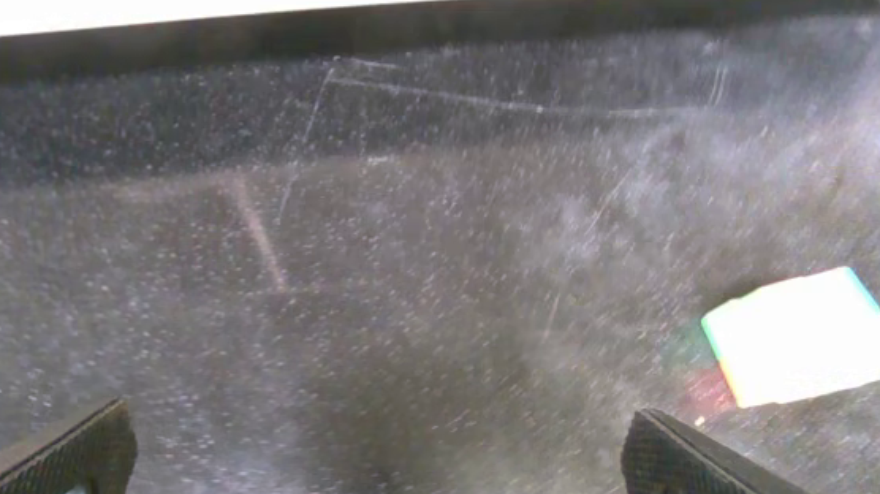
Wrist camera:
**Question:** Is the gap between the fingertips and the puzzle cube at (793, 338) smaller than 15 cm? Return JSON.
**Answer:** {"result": false}

